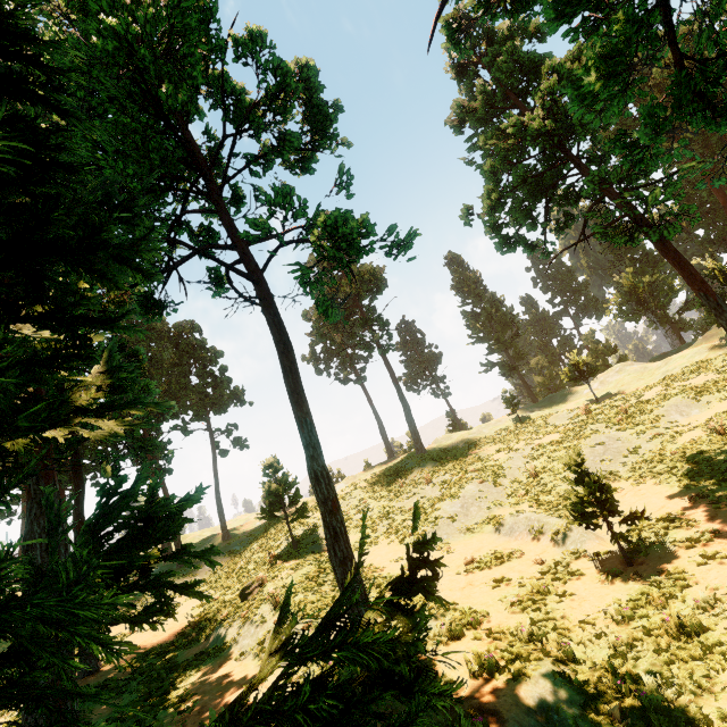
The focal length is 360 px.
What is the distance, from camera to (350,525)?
2620 cm

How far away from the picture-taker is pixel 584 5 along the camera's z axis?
5.81 m

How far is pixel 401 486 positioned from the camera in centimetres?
2847

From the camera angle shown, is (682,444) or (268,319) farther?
(682,444)

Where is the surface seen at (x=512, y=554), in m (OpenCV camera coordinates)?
(5.88, 7.54, 14.32)

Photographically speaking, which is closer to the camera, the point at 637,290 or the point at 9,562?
the point at 9,562

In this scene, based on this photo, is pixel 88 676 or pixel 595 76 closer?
pixel 595 76

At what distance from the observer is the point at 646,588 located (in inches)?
379

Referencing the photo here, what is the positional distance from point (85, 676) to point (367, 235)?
22338 millimetres

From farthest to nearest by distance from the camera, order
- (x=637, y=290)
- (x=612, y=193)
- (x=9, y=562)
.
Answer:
(x=637, y=290) > (x=612, y=193) > (x=9, y=562)

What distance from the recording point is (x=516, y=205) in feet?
57.8

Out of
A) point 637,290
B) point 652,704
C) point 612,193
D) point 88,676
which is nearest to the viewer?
point 652,704

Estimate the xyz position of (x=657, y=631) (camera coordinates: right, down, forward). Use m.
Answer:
(6.44, 5.87, 7.97)

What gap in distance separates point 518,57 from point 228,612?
28996mm

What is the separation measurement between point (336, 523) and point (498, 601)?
6434 mm

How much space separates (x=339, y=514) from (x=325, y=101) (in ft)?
38.0

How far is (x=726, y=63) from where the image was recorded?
18.4 ft

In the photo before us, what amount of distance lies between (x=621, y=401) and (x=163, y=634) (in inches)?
1295

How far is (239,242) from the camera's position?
409 inches

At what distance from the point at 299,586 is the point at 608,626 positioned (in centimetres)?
1154

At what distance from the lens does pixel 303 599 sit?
14164 millimetres

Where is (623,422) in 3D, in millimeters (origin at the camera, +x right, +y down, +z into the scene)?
(16234, 3659, 22734)

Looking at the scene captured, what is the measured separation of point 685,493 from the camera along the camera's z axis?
45.3 feet
